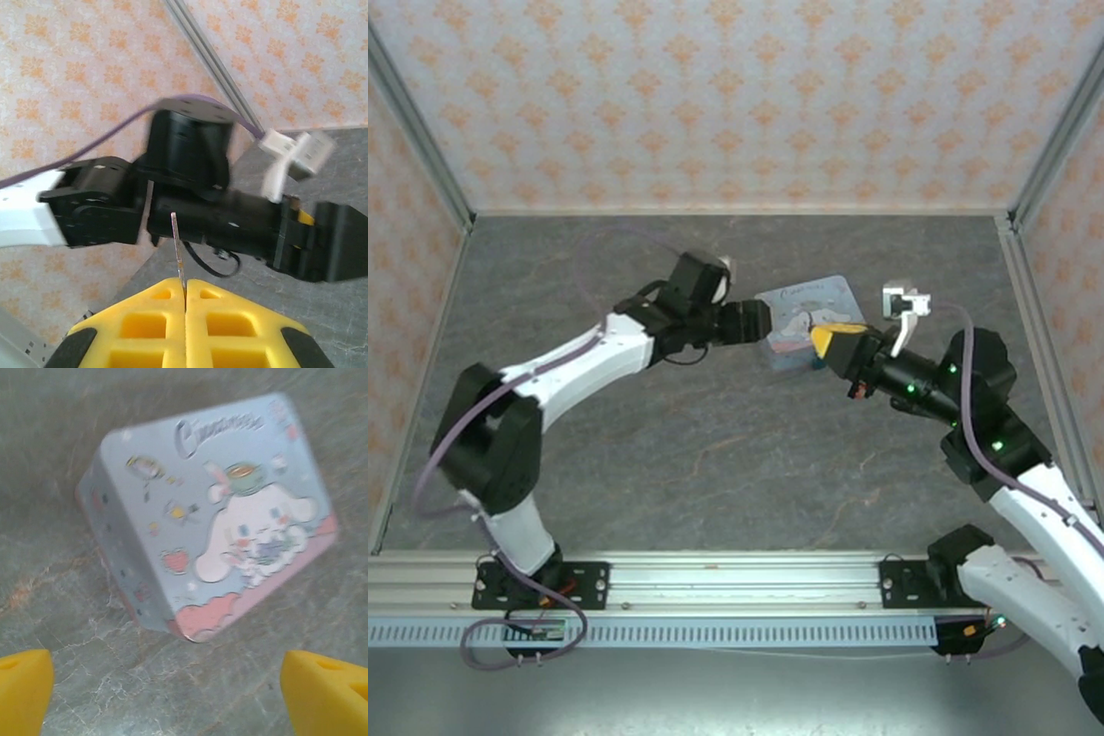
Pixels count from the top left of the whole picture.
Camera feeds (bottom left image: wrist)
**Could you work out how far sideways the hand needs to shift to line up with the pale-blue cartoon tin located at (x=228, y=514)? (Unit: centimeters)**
right 3.9 centimeters

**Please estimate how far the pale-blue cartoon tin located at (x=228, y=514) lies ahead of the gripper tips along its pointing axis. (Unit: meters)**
0.116 meters

